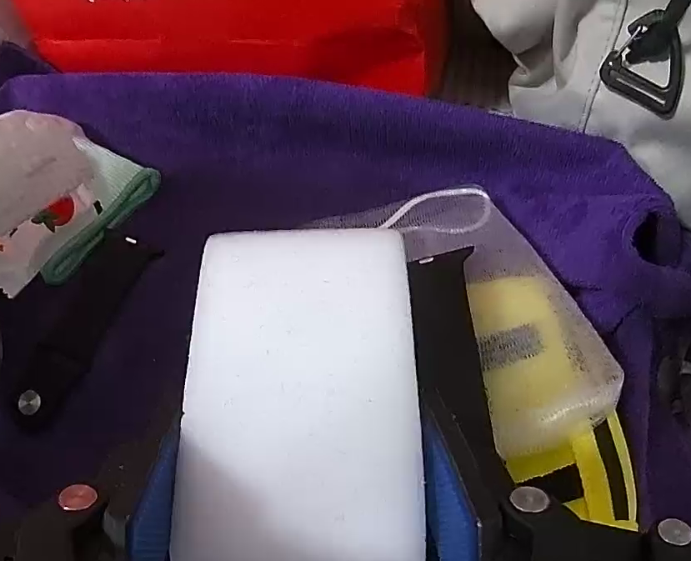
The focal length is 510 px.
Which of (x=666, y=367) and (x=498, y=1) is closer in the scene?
(x=666, y=367)

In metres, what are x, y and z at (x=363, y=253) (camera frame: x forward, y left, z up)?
(0.121, -0.004, 0.006)

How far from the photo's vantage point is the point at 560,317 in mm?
147

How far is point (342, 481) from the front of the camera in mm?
95

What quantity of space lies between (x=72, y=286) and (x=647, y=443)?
22.3 centimetres

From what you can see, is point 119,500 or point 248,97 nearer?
point 119,500

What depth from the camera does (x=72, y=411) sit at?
0.169 meters

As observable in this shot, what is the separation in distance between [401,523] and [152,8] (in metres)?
0.223

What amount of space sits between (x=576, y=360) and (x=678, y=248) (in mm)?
61

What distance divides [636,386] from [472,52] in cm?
19.4

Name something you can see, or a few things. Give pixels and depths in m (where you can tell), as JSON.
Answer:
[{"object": "white sponge", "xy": [301, 409], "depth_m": 0.102}, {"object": "mesh bag", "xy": [535, 343]}]

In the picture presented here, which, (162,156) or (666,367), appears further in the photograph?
(162,156)

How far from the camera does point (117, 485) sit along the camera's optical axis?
0.251ft

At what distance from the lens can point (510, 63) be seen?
9.78 inches

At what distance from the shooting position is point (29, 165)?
0.193m

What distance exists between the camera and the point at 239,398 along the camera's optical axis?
0.103 meters

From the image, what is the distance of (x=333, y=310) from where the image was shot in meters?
0.113

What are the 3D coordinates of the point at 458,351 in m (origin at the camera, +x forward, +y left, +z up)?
(0.144, -0.033, -0.020)
